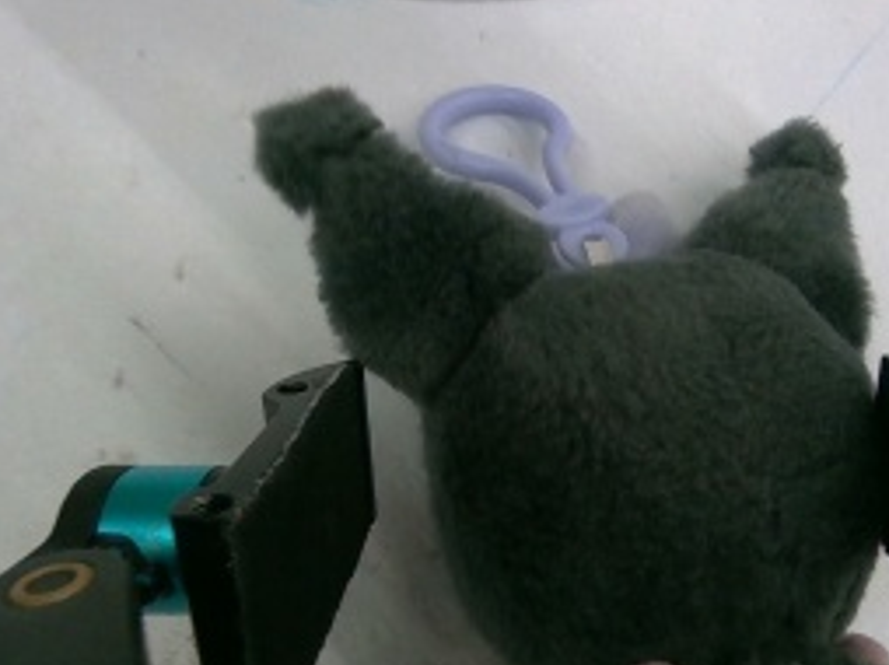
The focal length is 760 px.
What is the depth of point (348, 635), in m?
0.125
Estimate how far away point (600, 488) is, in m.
0.089
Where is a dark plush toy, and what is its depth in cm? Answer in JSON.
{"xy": [638, 390], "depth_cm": 9.1}
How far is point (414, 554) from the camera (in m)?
0.128
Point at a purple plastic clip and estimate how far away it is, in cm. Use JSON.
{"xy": [572, 211], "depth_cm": 13.4}
